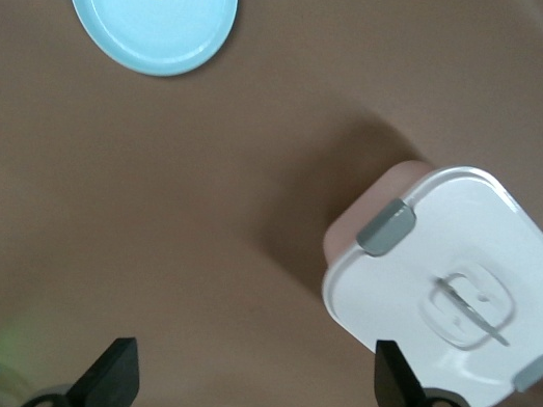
### Need depth of point (x=469, y=346) from the camera. Use cm. Format: JSON
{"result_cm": 49.5}

### Need depth of point (x=430, y=102) from the camera. Use cm. Format: JSON
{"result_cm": 53.8}

### Need depth of point (x=104, y=233) from the camera. Use cm. Format: JSON
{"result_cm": 56.9}

### Need depth of point (x=154, y=77) from the camera. Use cm. Format: JSON
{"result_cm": 50.3}

